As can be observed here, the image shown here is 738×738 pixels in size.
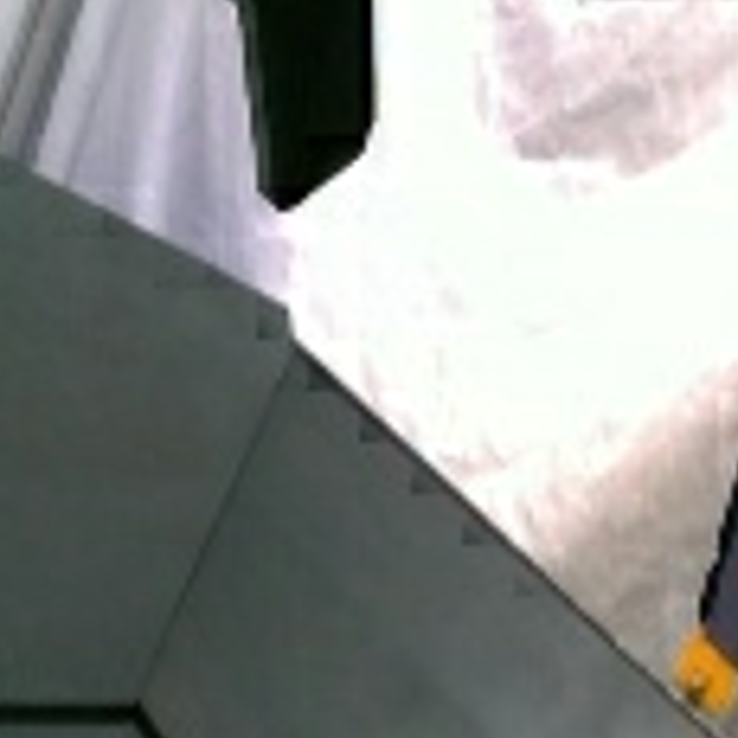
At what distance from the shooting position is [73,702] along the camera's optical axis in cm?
48.8

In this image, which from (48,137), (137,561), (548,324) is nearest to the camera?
(137,561)

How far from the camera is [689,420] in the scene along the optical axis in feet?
2.04

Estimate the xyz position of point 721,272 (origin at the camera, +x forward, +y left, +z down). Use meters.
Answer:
(0.635, -0.224, -0.046)

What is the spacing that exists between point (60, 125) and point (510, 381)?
514 mm

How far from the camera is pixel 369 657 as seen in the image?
520 mm

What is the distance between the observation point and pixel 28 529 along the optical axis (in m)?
0.48

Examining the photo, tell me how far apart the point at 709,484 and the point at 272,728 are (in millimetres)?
289

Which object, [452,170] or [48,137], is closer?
[452,170]

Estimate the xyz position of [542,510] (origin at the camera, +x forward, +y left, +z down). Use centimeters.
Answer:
(65.5, -11.5, 7.0)

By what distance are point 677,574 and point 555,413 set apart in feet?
0.39

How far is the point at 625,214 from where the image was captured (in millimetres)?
680

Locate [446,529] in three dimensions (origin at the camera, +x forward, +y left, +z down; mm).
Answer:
(565, -44, 68)

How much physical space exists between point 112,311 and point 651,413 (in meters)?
0.33

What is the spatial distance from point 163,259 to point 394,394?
0.20 m

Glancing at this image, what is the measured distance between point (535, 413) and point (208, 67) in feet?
1.28

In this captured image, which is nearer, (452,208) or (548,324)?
(548,324)

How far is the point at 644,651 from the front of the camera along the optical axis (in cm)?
59.7

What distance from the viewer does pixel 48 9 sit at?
0.99m

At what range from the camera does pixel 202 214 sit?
2.855 ft

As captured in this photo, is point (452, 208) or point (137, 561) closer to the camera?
point (137, 561)

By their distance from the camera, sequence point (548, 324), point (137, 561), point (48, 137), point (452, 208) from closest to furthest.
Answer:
point (137, 561), point (548, 324), point (452, 208), point (48, 137)

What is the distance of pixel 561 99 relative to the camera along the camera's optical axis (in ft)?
2.39
